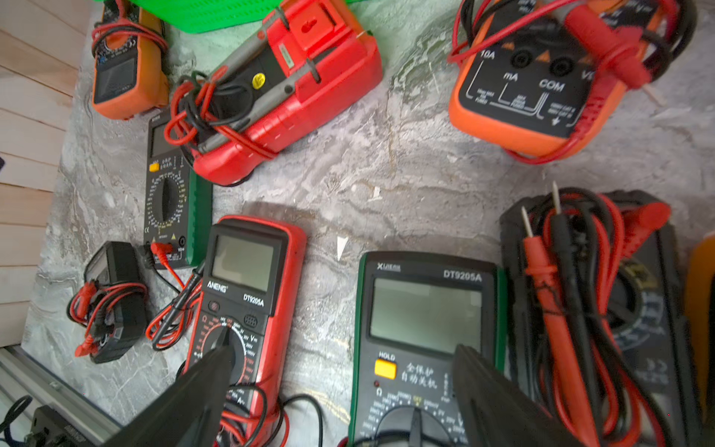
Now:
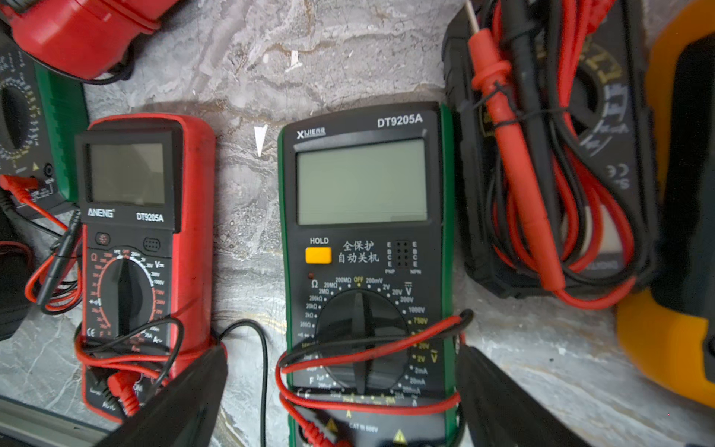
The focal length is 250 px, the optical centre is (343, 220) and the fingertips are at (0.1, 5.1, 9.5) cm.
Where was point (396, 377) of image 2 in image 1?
out of view
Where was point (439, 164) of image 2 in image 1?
[494, 319]
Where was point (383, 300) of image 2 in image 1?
[437, 424]
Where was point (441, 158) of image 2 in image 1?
[496, 313]
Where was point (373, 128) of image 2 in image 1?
[440, 276]
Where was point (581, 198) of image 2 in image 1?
[620, 388]
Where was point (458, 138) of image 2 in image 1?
[511, 300]
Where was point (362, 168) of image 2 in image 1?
[428, 304]
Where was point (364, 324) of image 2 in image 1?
[419, 440]
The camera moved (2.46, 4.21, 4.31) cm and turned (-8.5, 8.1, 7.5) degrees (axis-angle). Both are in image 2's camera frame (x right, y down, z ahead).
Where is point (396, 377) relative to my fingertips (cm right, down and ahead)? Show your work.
In image 1: out of view, so can't triangulate
Depth ~ 11.5 cm
Right of the camera ~ 2.5 cm
Down from the camera ~ 6.8 cm
From the fingertips = (right, down, depth) - fingertips = (2.5, 6.8, 11.5) - (0.1, 5.1, 9.5) = (2.4, 1.7, 2.0) cm
Between the fingers? no
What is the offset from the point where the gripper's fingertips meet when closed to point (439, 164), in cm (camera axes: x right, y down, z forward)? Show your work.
In image 1: (494, 319)
Lens distortion: small, but non-square pixels can throw off triangulation
Depth ~ 11.1 cm
Right of the camera ~ 4.3 cm
Down from the camera ~ -2.3 cm
From the fingertips = (right, down, depth) - fingertips = (4.3, -2.3, 11.1) - (0.1, 5.1, 9.5) = (4.2, -7.4, 1.6) cm
Between the fingers? no
